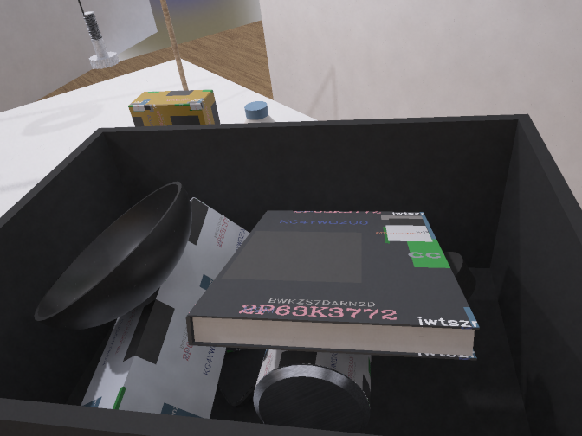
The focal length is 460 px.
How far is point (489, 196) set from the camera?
1.404ft

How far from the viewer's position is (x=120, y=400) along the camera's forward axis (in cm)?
28.9

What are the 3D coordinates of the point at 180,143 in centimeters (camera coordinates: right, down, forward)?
(-10.7, -7.3, 44.9)

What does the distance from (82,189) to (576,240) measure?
393 millimetres

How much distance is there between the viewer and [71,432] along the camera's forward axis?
0.204 m

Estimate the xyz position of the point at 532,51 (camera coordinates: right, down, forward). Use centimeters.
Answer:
(38.8, -26.8, 74.2)

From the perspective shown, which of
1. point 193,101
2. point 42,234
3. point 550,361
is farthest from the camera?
point 193,101

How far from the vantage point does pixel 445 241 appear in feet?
1.534

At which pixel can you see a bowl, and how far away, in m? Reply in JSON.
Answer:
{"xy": [127, 273], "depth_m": 0.279}

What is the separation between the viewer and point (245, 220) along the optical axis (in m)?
0.494

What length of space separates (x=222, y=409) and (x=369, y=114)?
2.923 feet

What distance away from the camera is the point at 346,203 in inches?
18.09

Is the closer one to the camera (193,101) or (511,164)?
(511,164)

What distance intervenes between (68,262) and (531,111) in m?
0.747

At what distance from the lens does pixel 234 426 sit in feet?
0.633

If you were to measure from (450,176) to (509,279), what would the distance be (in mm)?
104

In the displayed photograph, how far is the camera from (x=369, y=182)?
44.1cm

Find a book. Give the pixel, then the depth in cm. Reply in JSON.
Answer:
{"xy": [338, 289], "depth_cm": 23.8}

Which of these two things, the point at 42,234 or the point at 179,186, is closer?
the point at 179,186

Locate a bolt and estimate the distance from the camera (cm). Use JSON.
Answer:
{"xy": [99, 45], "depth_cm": 79.7}
